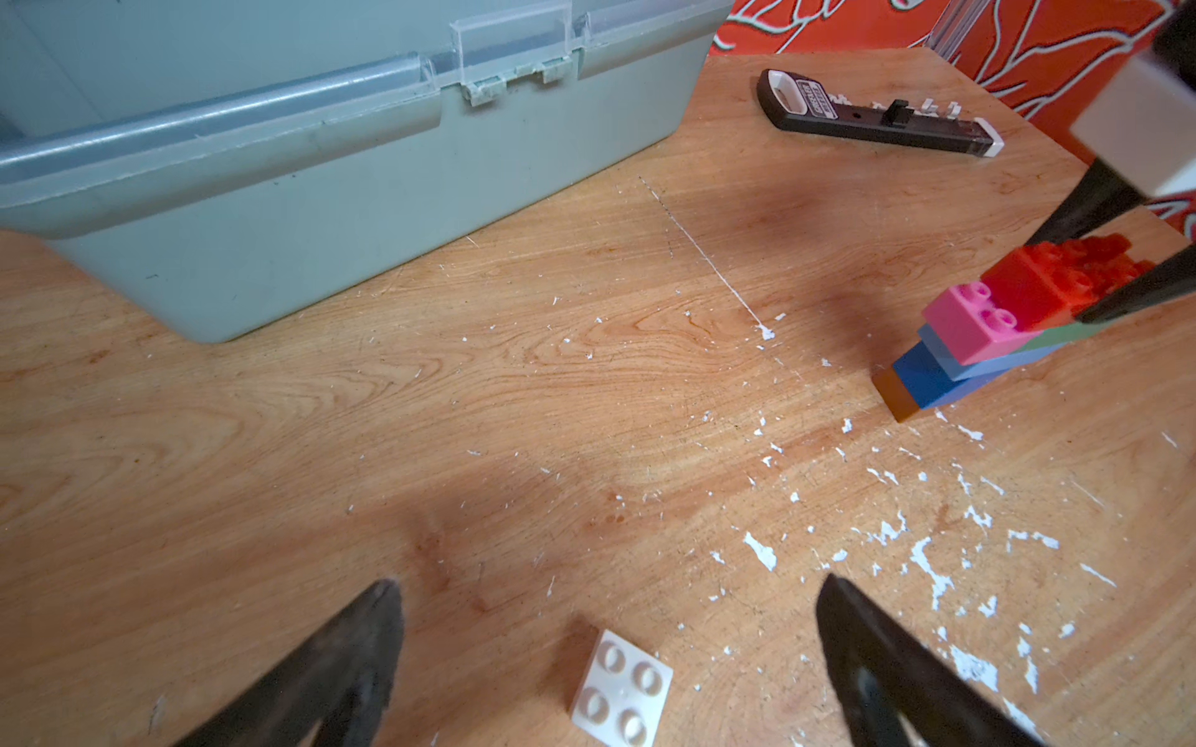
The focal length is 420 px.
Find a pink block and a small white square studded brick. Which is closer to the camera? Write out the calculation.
Pink block: at (978, 328), depth ≈ 19.8 cm
Small white square studded brick: at (620, 698), depth ≈ 16.5 cm
Comparison: 16.5 < 19.8
Answer: small white square studded brick
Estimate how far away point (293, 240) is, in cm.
21.4
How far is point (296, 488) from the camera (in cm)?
20.6
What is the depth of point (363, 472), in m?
0.214
